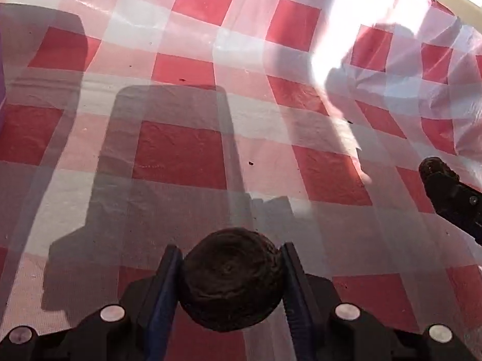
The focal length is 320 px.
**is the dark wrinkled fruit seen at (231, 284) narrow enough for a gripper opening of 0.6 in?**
No

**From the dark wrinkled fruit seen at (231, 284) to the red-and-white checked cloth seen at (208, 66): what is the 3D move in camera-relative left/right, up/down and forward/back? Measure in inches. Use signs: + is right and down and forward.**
-0.9, -5.5, +7.7

